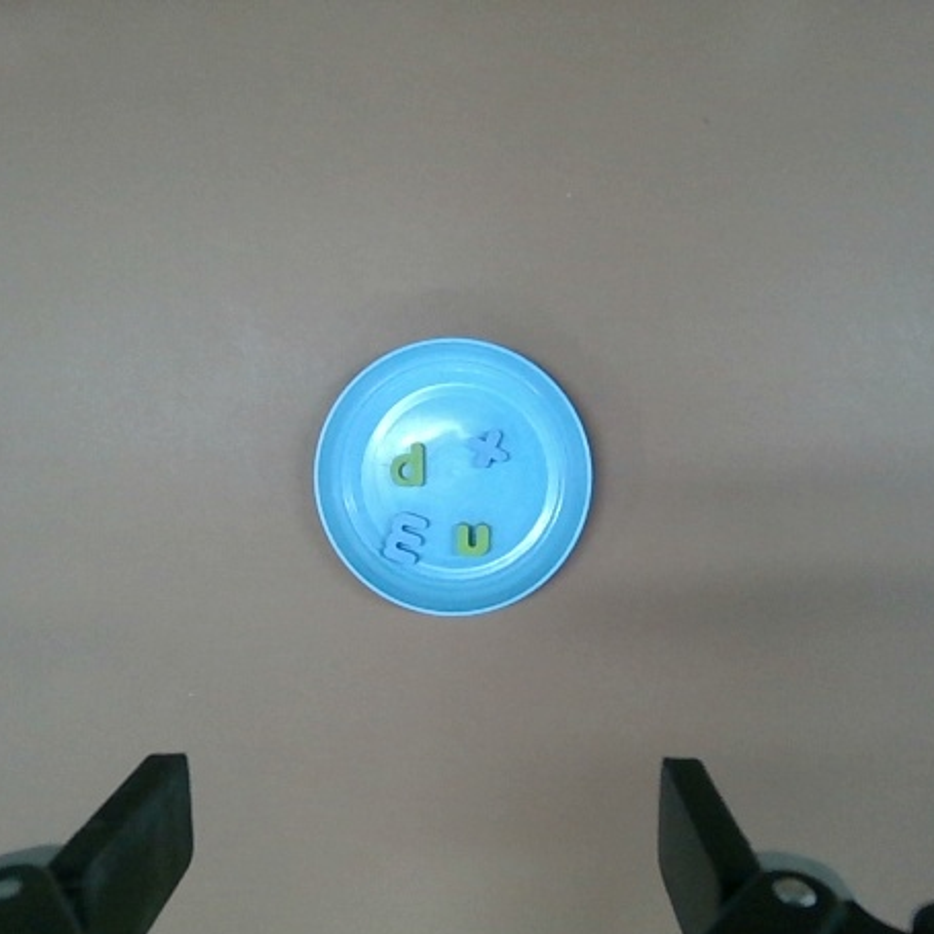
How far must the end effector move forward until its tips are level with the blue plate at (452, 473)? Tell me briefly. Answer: Around 43.5 cm forward.
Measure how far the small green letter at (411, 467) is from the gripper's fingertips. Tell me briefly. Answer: About 43.7 cm straight-line.
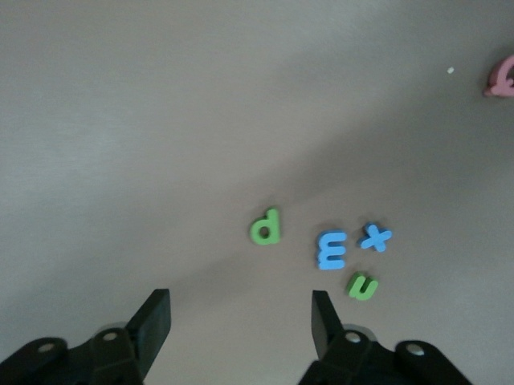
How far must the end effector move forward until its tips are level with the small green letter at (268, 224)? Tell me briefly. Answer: Around 11.1 cm forward.
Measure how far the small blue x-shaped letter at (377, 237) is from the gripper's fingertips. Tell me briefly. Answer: About 17.0 cm straight-line.
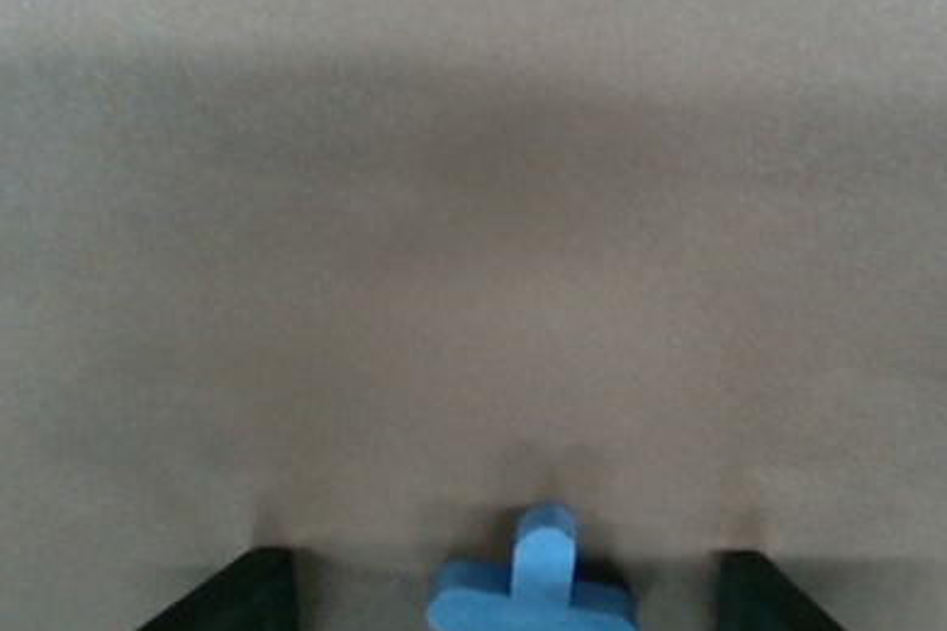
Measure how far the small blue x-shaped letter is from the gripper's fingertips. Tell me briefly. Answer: About 3.3 cm straight-line.
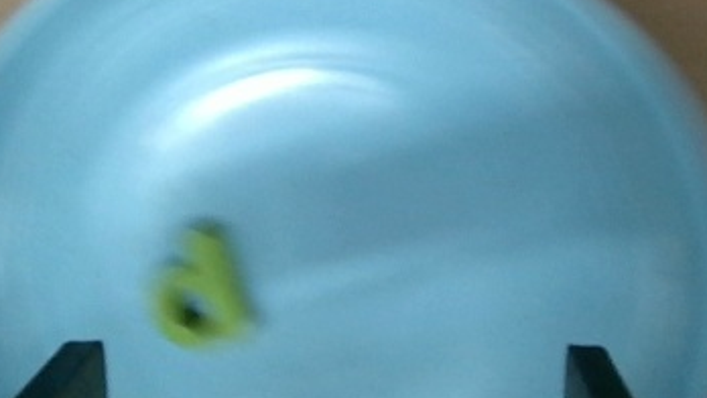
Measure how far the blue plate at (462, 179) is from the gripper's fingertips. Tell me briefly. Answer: About 6.4 cm straight-line.
